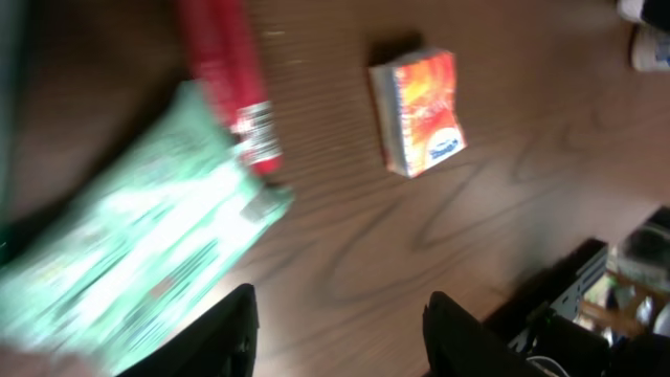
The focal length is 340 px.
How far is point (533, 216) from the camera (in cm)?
39.2
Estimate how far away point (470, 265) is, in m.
0.340
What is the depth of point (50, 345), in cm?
13.7
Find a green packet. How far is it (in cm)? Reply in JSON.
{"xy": [108, 281], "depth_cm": 14.2}
